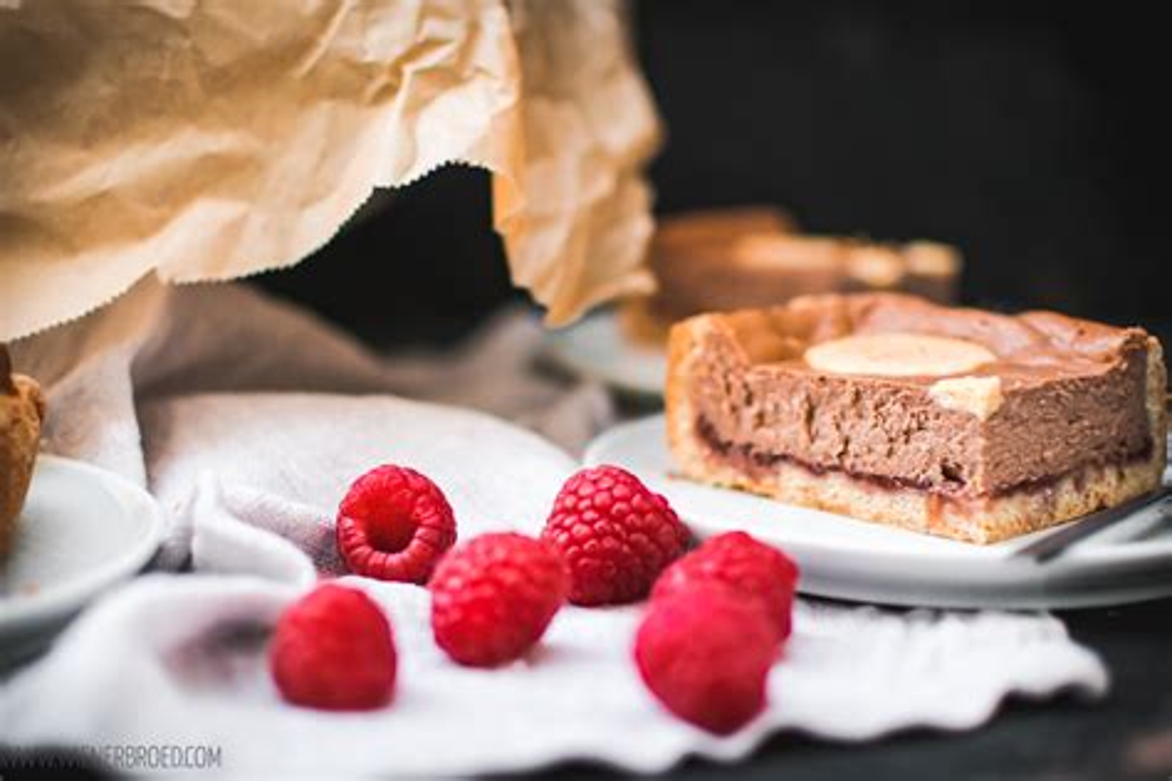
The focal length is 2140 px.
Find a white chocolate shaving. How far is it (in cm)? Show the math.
Position in the image: (898, 354)
Edges: (807, 354), (995, 357)
Apparent size = √((995 − 807)² + (357 − 354)²) = 188 px
Physical size ≈ 3.2 cm
Depth = focal length × physical size ÷ apparent size = 2140 × 3.2 ÷ 188 = 36.4 cm
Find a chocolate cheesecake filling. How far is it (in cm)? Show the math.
Position in the image: (903, 416)
Edges: (691, 391), (1146, 406)
Apparent size = √((1146 − 691)² + (406 − 391)²) = 455 px
Physical size ≈ 7.6 cm
Depth = focal length × physical size ÷ apparent size = 2140 × 7.6 ÷ 455 = 35.7 cm
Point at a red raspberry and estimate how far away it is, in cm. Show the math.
Position in the image: (611, 535)
Edges: (587, 470), (636, 599)
Apparent size = √((636 − 587)² + (599 − 470)²) = 138 px
Physical size ≈ 2.1 cm
Depth = focal length × physical size ÷ apparent size = 2140 × 2.1 ÷ 138 = 32.6 cm
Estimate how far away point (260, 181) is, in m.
0.37
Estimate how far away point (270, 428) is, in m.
0.37
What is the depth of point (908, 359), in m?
0.36
